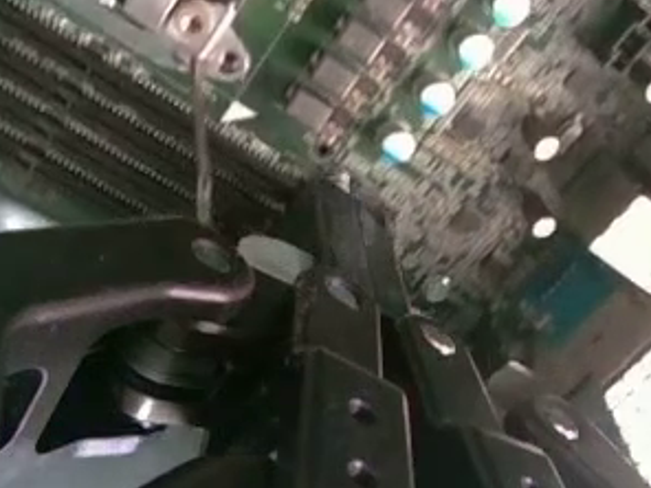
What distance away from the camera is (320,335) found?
108mm

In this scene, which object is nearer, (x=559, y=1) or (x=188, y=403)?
(x=188, y=403)

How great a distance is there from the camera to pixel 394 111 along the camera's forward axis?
0.728ft

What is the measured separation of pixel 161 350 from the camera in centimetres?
10.6

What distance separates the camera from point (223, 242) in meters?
0.115

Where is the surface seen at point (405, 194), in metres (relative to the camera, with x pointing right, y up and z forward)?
(0.021, 0.013, 0.234)

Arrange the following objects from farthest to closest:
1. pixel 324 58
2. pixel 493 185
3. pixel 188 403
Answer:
pixel 493 185
pixel 324 58
pixel 188 403

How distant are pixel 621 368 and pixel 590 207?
0.041 meters

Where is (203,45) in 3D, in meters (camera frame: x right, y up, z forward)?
(-0.029, 0.047, 0.208)

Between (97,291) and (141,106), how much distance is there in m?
0.134

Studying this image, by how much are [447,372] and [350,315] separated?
15mm

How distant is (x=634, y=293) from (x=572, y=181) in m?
0.033

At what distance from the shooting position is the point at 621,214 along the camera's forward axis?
0.678ft

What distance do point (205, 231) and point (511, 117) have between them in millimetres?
130

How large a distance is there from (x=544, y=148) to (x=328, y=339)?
0.412 ft

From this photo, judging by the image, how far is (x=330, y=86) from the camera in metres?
0.211

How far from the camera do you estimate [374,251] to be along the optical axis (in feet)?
0.478

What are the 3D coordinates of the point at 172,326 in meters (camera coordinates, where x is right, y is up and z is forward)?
(-0.019, -0.010, 0.105)

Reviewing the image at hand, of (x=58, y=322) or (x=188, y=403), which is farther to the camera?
(x=188, y=403)

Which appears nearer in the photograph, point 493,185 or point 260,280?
point 260,280

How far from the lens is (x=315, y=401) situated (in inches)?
3.51

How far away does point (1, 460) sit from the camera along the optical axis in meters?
0.088

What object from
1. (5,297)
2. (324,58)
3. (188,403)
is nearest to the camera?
(5,297)
